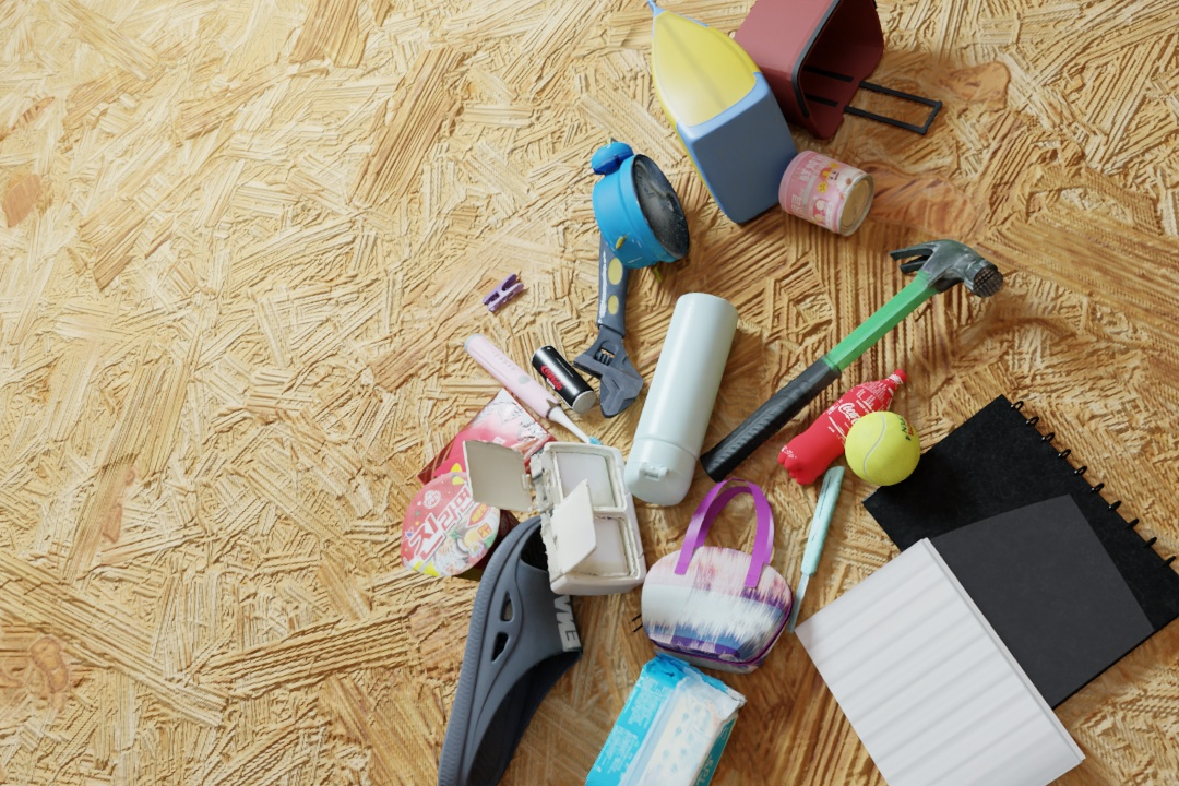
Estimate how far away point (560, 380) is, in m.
1.038
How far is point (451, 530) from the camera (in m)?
0.916
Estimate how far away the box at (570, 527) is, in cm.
90.3
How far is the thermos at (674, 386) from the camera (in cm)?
97.7
